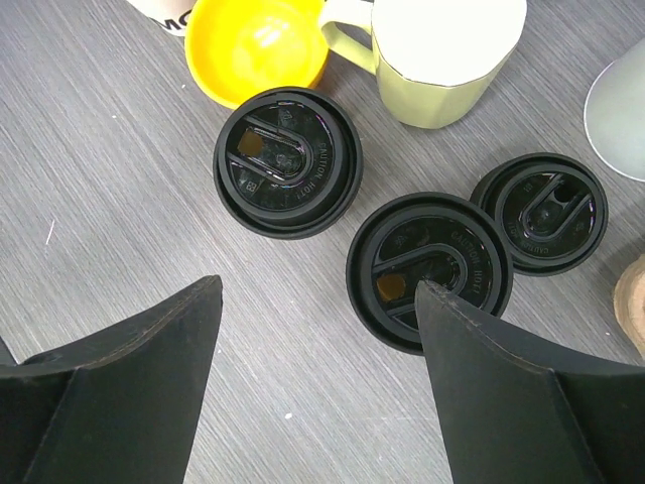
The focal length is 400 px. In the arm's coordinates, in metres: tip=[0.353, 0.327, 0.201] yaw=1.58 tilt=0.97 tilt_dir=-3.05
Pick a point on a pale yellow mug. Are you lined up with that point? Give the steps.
Pale yellow mug: at (437, 52)
Spot straight below the gripper: (348, 282)
Gap right in the image ≈ 0.057 m
Gap up in the image ≈ 0.127 m
Image right, in the arm's axes = (cos(yaw), sin(yaw)) = (cos(1.58), sin(1.58)) = (-0.009, 1.000)
Image up, in the arm's axes = (-sin(yaw), cos(yaw)) = (-1.000, -0.009)
Move = gap right × image right + gap up × image up = 0.057 × (-0.009, 1.000) + 0.127 × (-1.000, -0.009) = (-0.128, 0.056) m
New position = tip + move = (0.353, 0.327) + (-0.128, 0.056) = (0.225, 0.383) m
Length of the move = √((-0.128)² + 0.056²) = 0.140 m
Lined up (within 0.02 m)? 0.140 ≥ 0.02, so no
